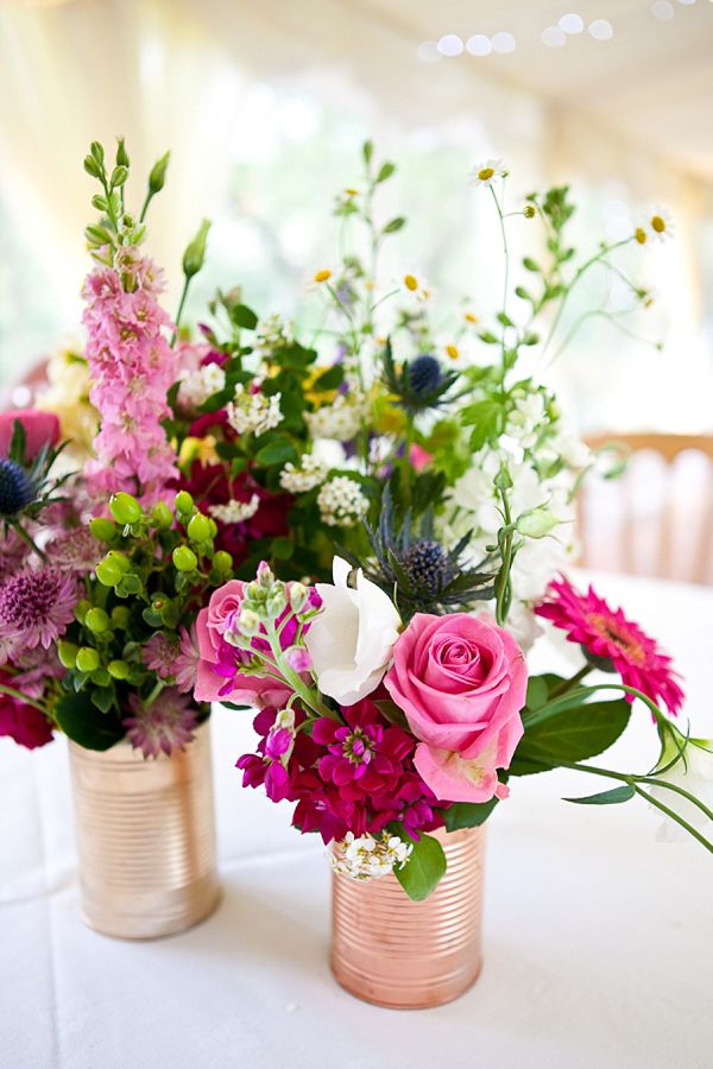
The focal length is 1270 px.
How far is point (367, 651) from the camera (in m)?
0.558
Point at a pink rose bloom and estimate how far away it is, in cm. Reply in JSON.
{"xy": [460, 701], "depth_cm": 54.5}
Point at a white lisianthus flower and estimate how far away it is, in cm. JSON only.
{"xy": [352, 636], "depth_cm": 58.1}
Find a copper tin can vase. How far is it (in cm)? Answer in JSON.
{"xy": [145, 837], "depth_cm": 70.0}
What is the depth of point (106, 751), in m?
0.678
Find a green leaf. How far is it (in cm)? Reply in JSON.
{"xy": [569, 735], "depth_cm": 65.5}
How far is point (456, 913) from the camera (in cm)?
65.6
